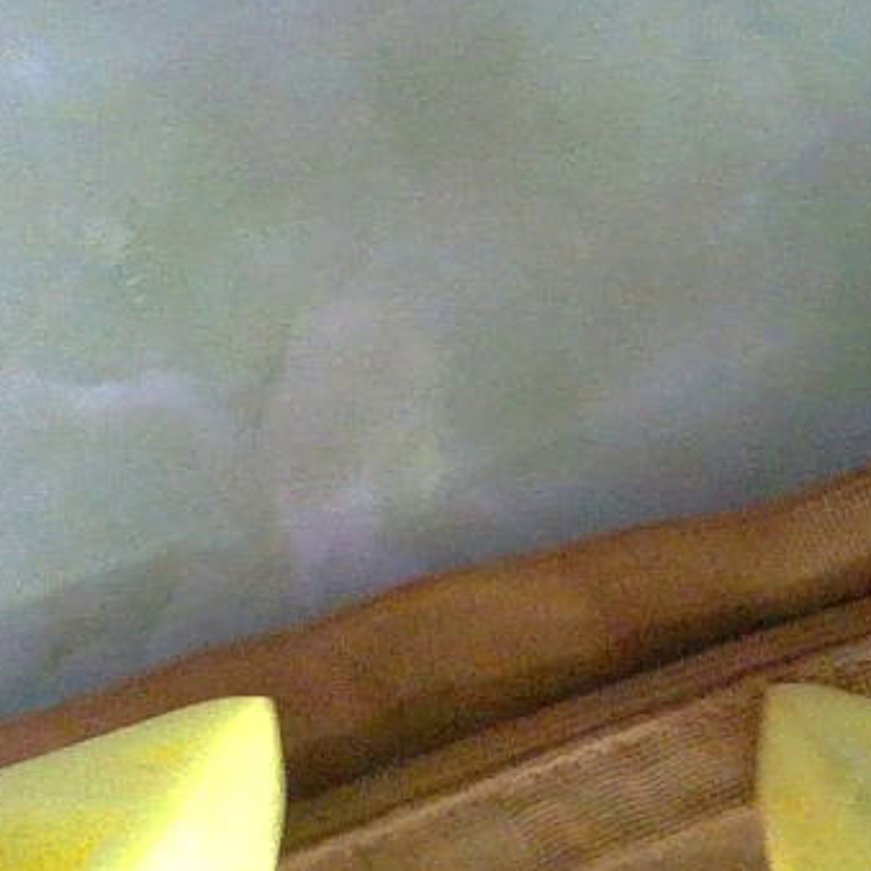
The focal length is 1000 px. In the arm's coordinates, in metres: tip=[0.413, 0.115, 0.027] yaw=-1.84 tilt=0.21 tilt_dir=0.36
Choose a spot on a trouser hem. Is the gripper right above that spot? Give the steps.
Trouser hem: pixel (754, 630)
Spot straight below the gripper: (523, 728)
Error right in the picture ≈ 0.021 m
Error up in the picture ≈ 0.009 m
Picture right, in the arm's axes = (cos(yaw), sin(yaw)) = (cos(-1.84), sin(-1.84)) = (-0.266, -0.964)
Picture up, in the arm's axes = (-sin(yaw), cos(yaw)) = (0.964, -0.266)
Move = error right · picture right + error up · picture up = 0.021 · (-0.266, -0.964) + 0.009 · (0.964, -0.266) = (0.003, -0.023) m
Goal = tip + move = (0.413, 0.115) + (0.003, -0.023) = (0.416, 0.092) m
Distance to move = √(0.003² + (-0.023)²) = 0.023 m
Lined up (within 0.02 m)? 0.023 ≥ 0.02, so no
